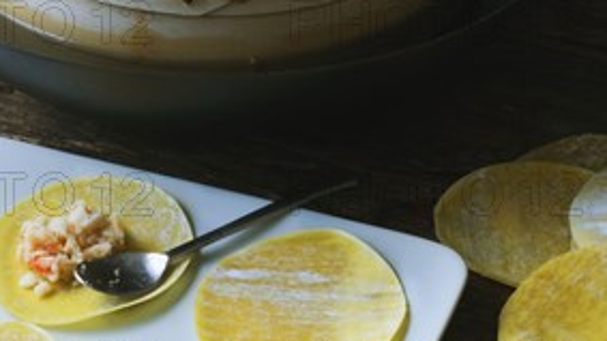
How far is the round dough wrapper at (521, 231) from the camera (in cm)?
136.6
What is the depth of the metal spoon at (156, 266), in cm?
131.2
